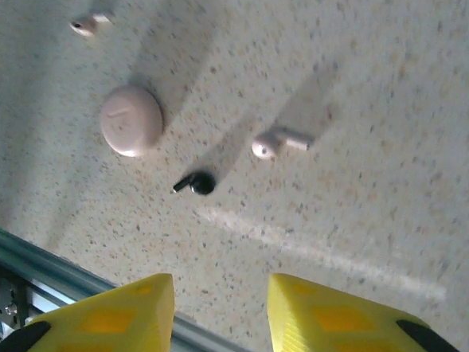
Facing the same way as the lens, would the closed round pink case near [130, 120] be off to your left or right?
left

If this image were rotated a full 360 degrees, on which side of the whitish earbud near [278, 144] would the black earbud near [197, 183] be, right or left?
left

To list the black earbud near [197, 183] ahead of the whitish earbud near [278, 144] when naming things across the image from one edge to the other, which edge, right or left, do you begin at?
left

